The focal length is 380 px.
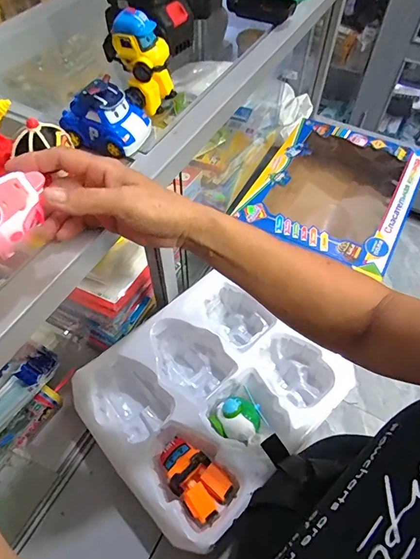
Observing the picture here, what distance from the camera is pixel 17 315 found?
12.82 inches

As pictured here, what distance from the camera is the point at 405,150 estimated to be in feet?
2.721

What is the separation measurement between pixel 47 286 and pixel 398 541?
12.29 inches

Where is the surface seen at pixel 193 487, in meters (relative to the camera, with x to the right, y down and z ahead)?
(-0.021, 0.275, 0.505)

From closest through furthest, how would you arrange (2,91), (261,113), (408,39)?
1. (261,113)
2. (408,39)
3. (2,91)

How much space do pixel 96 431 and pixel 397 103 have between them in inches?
70.97

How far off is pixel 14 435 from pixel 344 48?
172.4cm

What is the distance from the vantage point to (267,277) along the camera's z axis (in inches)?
14.01

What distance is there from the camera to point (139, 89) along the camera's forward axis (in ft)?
1.469

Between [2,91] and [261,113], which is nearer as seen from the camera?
[261,113]

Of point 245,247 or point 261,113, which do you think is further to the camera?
point 261,113

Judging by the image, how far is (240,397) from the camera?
0.587m

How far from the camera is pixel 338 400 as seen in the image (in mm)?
542

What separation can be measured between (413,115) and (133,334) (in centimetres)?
171.0

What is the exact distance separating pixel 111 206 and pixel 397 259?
5.568 feet

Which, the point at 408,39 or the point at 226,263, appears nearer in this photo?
the point at 226,263

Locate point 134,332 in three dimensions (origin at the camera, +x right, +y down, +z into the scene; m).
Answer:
(-0.118, 0.082, 0.598)

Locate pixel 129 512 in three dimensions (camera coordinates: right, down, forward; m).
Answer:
(-0.114, 0.331, 0.542)

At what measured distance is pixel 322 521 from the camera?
247 millimetres

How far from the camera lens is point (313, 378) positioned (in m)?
0.624

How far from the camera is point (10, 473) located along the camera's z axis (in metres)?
0.496

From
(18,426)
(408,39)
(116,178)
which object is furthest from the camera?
(408,39)

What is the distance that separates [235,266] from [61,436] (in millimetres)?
432
